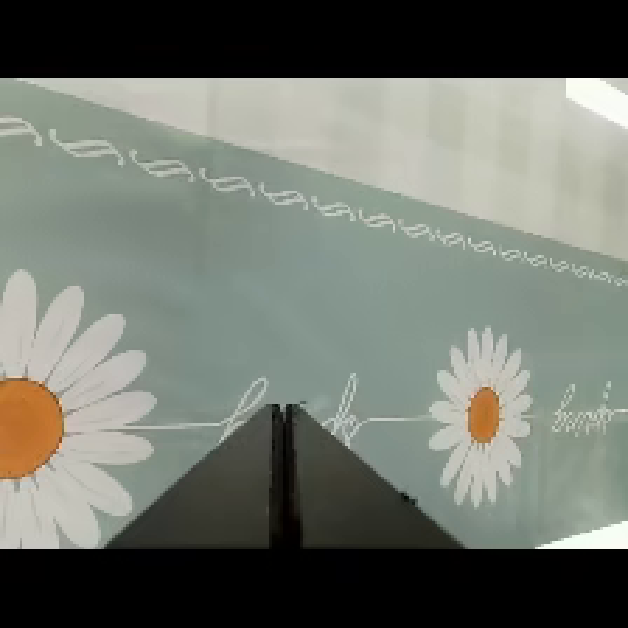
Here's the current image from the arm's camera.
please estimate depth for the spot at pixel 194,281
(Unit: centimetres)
about 30.5 cm
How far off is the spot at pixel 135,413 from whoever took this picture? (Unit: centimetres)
about 28.7 cm
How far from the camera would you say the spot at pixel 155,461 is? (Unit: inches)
about 11.6 in
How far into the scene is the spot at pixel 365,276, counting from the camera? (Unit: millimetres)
about 378 mm
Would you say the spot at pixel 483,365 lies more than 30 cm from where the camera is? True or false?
true
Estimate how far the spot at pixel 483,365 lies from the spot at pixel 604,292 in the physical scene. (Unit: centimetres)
about 17.7 cm
